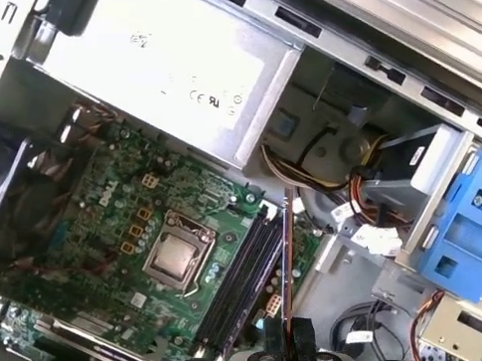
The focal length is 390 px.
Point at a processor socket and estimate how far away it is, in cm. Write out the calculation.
Location: (182, 247)
Opposite edges: (165, 285), (193, 221)
Span in the image = sqrt((193 - 165)^2 + (285 - 221)^2) = 70 px
Physical span: about 6.7 cm
Distance from the camera = focal length * physical span / span in the image = 390 * 6.7 / 70 = 37.3 cm
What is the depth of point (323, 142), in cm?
37.9
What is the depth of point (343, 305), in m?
0.404
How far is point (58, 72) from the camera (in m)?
0.223
